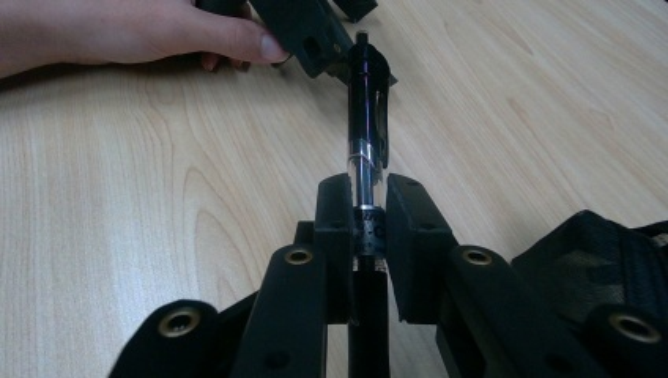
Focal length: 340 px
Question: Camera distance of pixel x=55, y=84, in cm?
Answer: 21.7 centimeters

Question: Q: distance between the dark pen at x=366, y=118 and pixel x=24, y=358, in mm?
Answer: 173 millimeters

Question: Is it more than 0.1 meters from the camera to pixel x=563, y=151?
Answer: yes

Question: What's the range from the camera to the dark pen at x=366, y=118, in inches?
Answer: 5.3 inches

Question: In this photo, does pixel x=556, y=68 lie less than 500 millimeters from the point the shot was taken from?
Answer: yes

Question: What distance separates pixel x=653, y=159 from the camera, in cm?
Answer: 23.4 centimeters

